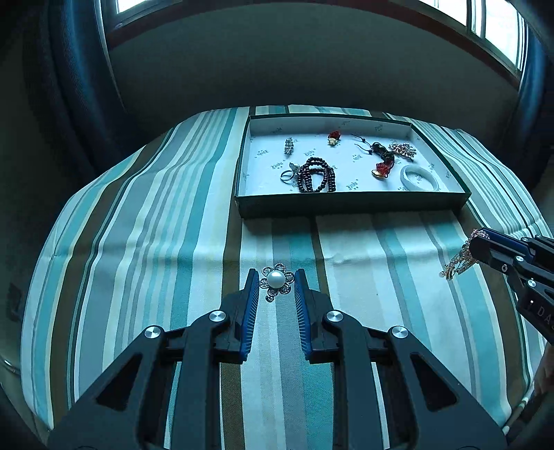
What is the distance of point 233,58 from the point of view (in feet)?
1.759

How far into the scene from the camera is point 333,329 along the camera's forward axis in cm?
7.3

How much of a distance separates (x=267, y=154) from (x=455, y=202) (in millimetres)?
297

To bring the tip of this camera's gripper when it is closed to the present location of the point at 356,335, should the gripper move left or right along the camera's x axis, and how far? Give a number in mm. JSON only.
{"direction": "right", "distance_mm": 29}

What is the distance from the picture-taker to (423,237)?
21.3cm

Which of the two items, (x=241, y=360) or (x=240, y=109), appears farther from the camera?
(x=240, y=109)

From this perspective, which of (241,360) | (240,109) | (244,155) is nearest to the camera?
(241,360)

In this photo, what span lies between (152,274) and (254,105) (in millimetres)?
689

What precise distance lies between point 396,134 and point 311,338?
432mm

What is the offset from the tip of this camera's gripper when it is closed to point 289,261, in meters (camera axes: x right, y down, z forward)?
(0.012, 0.001, 0.074)

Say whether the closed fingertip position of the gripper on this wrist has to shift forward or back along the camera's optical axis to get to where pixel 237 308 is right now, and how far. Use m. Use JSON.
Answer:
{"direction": "back", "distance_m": 0.044}

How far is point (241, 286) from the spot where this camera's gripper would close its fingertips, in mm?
73

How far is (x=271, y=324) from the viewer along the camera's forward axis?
0.552 ft

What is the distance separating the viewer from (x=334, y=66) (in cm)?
56.2

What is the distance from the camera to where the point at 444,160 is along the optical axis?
26.3cm

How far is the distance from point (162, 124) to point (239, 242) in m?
0.768

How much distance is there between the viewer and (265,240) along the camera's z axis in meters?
0.222

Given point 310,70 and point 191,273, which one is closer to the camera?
point 191,273

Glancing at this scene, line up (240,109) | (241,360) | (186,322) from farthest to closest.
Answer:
(240,109), (186,322), (241,360)

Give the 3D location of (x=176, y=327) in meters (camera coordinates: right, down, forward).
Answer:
(-0.093, 0.095, 0.165)

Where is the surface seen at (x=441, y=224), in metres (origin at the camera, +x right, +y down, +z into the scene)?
(0.221, -0.001, 0.223)

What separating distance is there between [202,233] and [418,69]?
3.008 feet

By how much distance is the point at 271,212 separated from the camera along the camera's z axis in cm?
23.2

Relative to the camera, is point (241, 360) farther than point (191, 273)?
No

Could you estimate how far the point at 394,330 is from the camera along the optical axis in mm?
65

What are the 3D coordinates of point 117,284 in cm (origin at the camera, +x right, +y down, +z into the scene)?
(-18.3, 6.9, 18.8)

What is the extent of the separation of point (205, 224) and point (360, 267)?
0.582 feet
